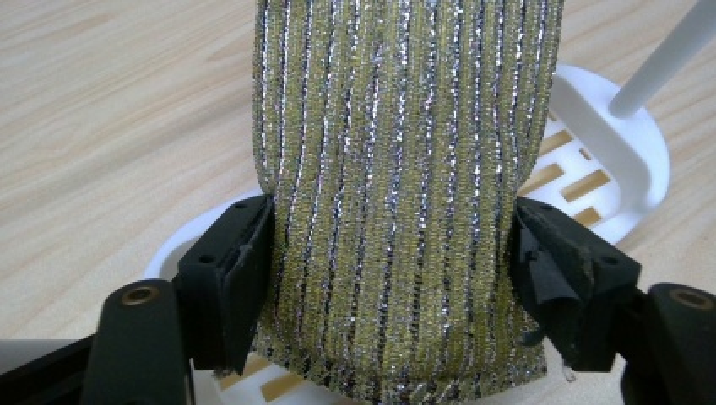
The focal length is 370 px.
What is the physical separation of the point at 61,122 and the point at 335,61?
0.16m

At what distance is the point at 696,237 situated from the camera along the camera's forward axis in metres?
0.12

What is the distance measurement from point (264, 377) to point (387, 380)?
49mm

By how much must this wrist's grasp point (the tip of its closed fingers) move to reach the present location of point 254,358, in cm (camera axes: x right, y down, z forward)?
(-4.2, 4.1, 0.1)

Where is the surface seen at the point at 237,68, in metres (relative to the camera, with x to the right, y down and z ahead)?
(-0.055, -0.061, 0.167)

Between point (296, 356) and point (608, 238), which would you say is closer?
point (296, 356)

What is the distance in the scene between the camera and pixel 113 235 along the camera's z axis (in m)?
0.14

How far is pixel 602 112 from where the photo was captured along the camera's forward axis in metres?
0.12

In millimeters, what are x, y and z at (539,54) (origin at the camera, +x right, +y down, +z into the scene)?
(40, -32, 80)

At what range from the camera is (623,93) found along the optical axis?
4.17 inches

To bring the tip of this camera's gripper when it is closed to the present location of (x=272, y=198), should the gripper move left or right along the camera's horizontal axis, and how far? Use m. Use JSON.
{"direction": "left", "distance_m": 0.030}

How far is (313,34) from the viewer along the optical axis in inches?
3.18

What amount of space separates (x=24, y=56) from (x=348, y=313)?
215 millimetres

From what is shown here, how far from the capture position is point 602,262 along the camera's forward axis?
6.3 cm

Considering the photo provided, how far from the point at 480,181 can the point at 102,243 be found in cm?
14.4

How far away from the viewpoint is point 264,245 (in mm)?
82

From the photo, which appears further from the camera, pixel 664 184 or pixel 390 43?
pixel 664 184

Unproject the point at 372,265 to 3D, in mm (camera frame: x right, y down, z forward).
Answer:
(3, 14, 81)

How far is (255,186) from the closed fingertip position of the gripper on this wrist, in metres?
0.06

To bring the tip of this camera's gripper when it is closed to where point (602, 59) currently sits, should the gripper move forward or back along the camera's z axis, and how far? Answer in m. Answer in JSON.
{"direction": "forward", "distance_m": 0.037}

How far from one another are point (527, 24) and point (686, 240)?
101 millimetres

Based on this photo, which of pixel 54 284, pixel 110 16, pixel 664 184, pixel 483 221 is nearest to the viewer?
pixel 483 221

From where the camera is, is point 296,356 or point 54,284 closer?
point 296,356

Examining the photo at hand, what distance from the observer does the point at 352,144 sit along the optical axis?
81 millimetres

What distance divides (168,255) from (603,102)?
144mm

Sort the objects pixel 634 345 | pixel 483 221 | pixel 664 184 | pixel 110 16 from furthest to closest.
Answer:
pixel 110 16 → pixel 664 184 → pixel 483 221 → pixel 634 345

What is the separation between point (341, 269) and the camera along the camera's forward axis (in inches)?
3.22
